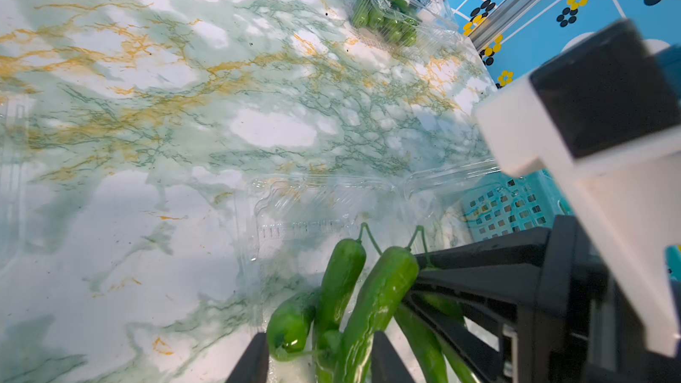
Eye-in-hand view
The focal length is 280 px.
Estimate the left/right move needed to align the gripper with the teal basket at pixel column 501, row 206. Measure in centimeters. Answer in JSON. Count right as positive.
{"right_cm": 20.4}
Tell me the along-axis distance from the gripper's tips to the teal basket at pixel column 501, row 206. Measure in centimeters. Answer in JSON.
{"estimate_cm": 20.6}
